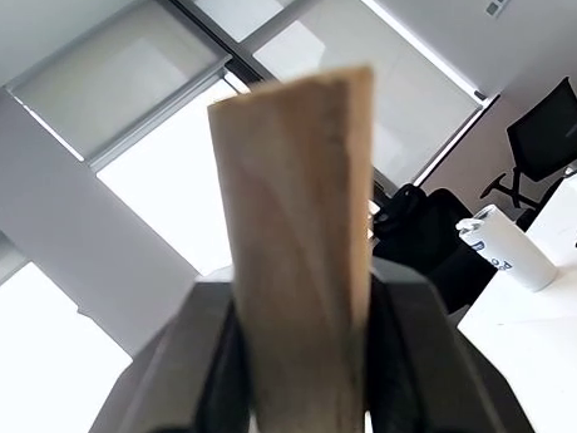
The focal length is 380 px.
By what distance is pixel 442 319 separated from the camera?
67mm

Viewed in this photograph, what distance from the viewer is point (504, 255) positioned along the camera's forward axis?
699 millimetres

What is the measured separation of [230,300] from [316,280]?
19 mm

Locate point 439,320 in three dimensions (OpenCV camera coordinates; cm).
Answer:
(2.7, 1.9, 6.6)

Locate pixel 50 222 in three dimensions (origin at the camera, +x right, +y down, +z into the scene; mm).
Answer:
(-1069, 33, 1765)

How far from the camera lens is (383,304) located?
0.072m

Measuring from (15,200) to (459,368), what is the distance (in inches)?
83.45

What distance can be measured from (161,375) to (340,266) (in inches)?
1.36

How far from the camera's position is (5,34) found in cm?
173.4

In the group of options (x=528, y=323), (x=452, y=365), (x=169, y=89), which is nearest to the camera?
(x=452, y=365)

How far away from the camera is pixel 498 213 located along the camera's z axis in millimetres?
707

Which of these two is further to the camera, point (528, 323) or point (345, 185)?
point (528, 323)

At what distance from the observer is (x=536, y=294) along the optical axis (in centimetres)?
68.7

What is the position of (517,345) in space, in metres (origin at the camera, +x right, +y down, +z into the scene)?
(0.379, 0.214, 0.604)

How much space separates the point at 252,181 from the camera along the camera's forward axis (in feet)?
0.206

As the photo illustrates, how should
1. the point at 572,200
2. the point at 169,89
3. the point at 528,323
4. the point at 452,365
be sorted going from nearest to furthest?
the point at 452,365, the point at 528,323, the point at 572,200, the point at 169,89

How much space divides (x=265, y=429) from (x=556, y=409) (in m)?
0.521

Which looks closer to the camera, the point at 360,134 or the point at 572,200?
the point at 360,134

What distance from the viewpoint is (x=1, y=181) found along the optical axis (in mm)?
1782

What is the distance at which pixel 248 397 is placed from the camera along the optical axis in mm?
78

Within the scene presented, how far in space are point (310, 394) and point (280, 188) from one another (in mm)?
43

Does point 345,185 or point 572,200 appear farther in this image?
point 572,200
